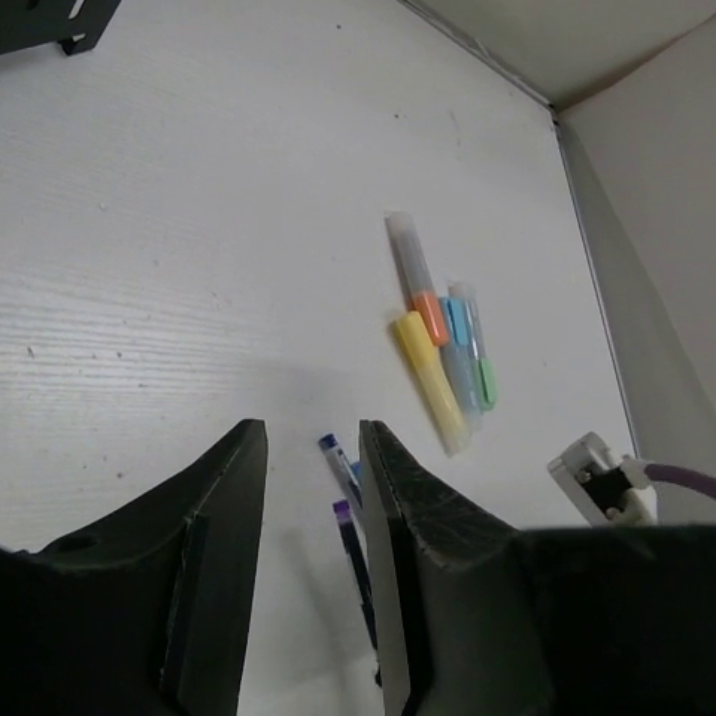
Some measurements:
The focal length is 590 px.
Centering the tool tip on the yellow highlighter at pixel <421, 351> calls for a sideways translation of 0.074 meters to the right.
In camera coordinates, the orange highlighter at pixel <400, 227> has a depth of 0.493 meters.
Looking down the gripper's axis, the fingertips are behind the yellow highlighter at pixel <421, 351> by 0.213 meters.
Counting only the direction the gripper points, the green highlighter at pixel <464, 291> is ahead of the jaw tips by 0.305 meters.
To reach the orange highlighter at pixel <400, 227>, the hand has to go right.
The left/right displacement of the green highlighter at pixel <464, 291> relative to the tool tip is 0.126 meters to the right.
